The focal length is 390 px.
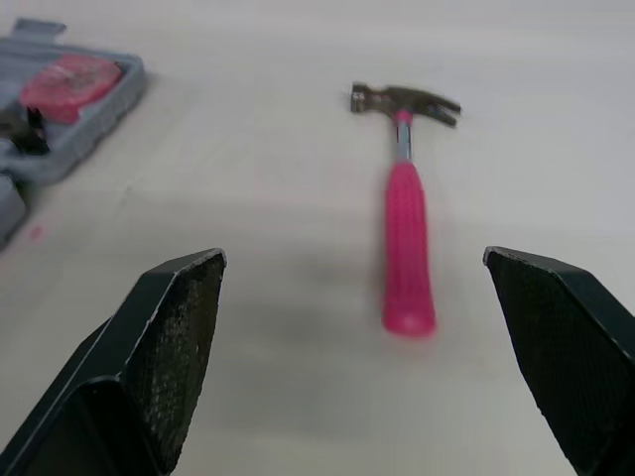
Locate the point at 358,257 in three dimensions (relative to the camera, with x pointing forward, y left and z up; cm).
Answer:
(18.9, -2.1, -0.9)

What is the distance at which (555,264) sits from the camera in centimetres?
7.9

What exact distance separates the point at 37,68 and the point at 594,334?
0.354 m

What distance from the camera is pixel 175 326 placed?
0.228ft

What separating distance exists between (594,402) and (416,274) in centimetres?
11.5

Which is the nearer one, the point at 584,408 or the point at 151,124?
the point at 584,408

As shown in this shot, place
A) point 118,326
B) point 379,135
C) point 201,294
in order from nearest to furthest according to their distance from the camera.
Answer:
1. point 118,326
2. point 201,294
3. point 379,135

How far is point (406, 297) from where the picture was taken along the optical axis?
0.550 feet

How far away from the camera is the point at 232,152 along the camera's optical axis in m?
0.243

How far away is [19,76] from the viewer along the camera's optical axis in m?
0.270

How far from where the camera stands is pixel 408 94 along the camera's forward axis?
27.2 centimetres

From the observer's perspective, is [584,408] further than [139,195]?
No

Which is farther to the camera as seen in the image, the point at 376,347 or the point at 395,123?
the point at 395,123

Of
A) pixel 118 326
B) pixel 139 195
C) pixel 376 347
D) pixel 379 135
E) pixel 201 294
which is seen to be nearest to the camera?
pixel 118 326

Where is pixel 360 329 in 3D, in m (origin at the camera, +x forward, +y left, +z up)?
(0.164, -0.019, -0.038)

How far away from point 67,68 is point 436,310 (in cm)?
28.3

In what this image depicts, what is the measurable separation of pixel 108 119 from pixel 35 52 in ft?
0.345

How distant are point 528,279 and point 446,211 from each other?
13.2 cm

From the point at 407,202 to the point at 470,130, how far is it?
0.094m

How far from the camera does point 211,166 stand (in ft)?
0.769

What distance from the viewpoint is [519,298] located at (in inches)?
3.36

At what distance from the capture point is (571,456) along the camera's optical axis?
6.7cm

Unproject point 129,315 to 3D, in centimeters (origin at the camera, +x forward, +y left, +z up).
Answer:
(6.3, 3.0, -1.2)
